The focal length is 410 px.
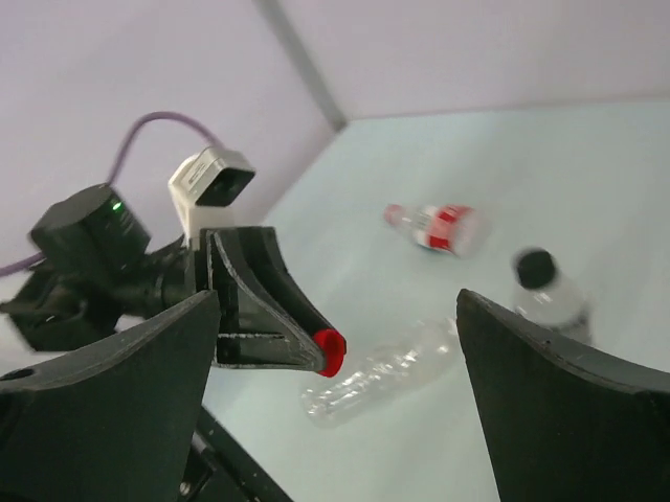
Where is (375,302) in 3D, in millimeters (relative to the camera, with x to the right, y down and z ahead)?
(51, 70, 585)

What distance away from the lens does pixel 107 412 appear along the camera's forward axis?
79 mm

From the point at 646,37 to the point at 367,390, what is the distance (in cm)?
57.9

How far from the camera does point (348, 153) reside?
3.066ft

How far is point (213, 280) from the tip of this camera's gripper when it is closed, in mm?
166

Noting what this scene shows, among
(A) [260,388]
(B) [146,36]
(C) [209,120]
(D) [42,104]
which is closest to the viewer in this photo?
(A) [260,388]

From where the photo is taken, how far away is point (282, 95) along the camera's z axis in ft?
3.15

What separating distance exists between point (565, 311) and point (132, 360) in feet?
1.05

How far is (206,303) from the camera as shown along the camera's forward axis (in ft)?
0.45

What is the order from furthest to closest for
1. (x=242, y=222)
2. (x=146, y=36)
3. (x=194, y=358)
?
1. (x=242, y=222)
2. (x=146, y=36)
3. (x=194, y=358)

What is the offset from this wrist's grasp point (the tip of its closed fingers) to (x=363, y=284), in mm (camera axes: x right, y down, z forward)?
(38, 31, 473)

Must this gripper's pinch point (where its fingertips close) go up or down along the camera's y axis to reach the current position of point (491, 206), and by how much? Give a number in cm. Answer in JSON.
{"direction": "up", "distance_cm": 8.5}

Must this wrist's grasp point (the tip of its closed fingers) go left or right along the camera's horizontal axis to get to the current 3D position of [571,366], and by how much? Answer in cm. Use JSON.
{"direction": "right", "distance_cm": 4.6}

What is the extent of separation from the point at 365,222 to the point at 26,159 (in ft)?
1.88

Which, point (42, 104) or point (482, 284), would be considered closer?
point (482, 284)

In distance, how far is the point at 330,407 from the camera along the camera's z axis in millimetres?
509

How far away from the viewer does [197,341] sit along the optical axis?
0.13m

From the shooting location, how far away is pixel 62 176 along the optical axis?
0.70 m

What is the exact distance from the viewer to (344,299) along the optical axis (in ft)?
2.04

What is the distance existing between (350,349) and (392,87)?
23.35 inches

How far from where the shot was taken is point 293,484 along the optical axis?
0.47 metres

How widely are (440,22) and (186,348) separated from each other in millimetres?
738

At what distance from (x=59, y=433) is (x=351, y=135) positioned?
38.46 inches

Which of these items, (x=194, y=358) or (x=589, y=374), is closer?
(x=589, y=374)

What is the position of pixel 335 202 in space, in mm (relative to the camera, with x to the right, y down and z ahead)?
(-8, -102, 821)

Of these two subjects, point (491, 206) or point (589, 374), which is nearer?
point (589, 374)

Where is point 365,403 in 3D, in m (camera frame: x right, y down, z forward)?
(0.031, 0.178, 0.487)
